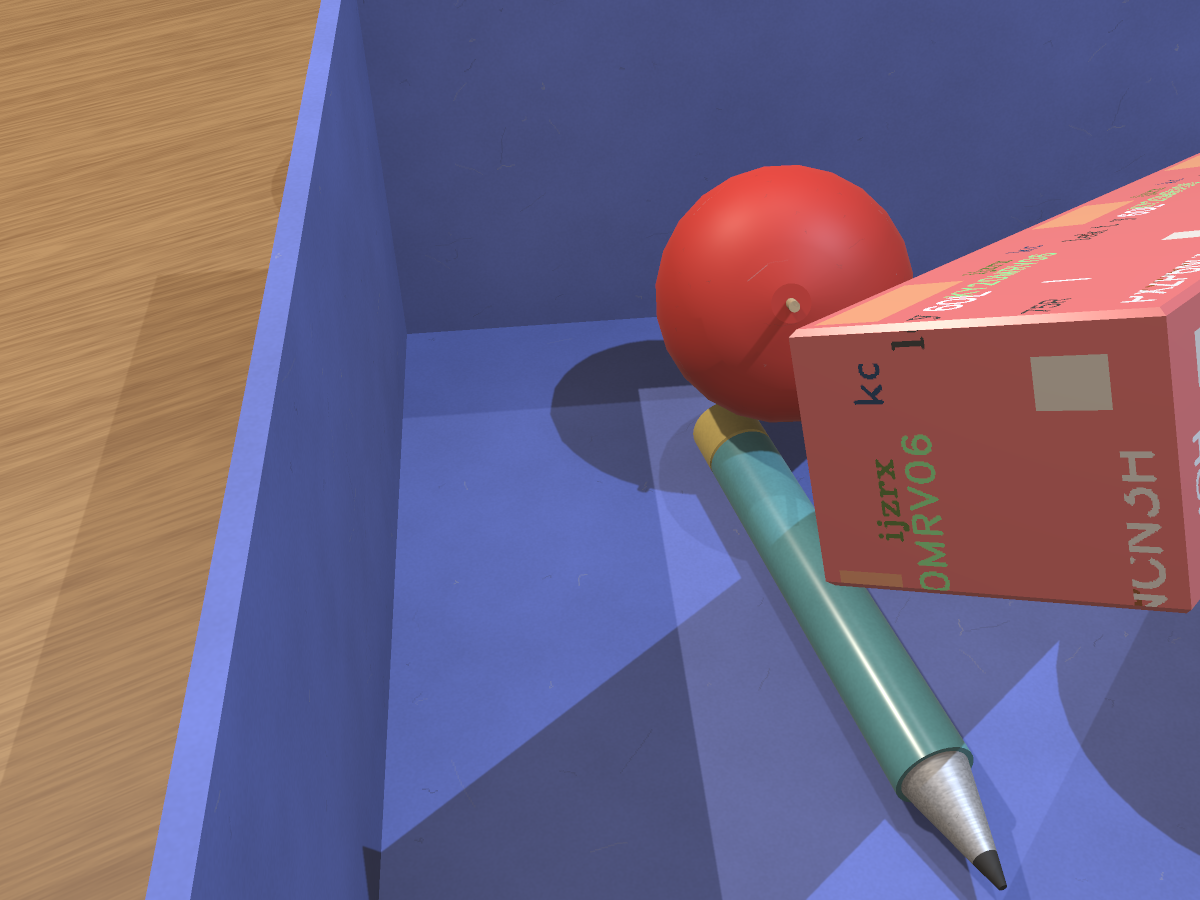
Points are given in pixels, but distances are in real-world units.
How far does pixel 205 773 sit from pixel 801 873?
15.3cm

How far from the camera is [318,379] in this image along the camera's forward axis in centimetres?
23.6

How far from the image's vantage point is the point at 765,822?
273 mm

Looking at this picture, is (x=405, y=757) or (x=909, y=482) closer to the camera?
(x=909, y=482)

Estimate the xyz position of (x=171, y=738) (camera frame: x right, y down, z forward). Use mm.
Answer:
(-97, 65, 300)

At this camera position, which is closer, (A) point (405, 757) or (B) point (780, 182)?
(A) point (405, 757)

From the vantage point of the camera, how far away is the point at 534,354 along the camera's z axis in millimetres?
396

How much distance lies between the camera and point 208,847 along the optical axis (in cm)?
14.2

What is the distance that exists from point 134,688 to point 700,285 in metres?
0.163

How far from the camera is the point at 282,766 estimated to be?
7.18 inches

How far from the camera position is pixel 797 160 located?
0.378 meters

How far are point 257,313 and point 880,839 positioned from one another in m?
0.259

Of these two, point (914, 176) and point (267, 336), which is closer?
point (267, 336)

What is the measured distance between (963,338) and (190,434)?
28.2 cm

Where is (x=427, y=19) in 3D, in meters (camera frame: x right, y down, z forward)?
(-0.044, -0.111, 0.342)

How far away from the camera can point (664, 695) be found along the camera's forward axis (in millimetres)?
299

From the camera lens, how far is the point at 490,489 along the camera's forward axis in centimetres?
35.2
